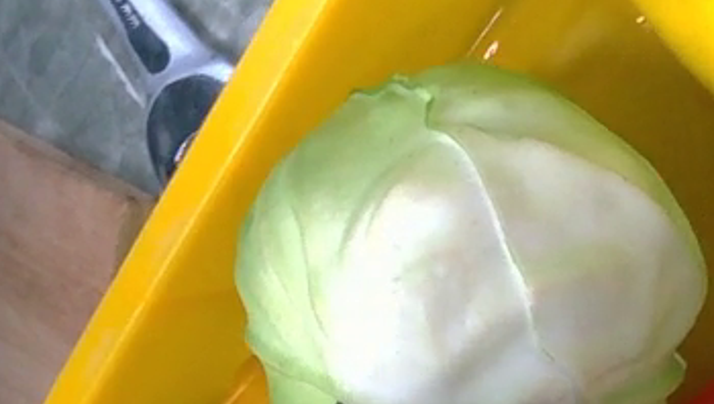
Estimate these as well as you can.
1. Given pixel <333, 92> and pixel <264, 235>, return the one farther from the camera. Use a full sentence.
In this photo, of pixel <333, 92> and pixel <264, 235>, the more distant one is pixel <333, 92>.
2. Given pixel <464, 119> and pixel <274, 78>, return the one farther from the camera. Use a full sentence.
In this photo, of pixel <464, 119> and pixel <274, 78>, the more distant one is pixel <274, 78>.
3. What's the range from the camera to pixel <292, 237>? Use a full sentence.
The camera sees pixel <292, 237> at a depth of 14.0 cm.
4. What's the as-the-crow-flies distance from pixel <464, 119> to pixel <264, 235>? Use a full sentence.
Going straight from pixel <464, 119> to pixel <264, 235> covers 3.7 cm.
